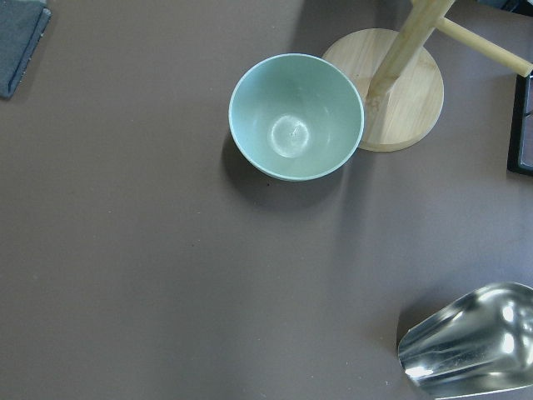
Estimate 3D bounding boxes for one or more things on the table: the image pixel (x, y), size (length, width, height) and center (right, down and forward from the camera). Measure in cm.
light green bowl: [294, 117]; [13.0, 12.4, 5.3]; [3.0, -8.2, 41.0] cm

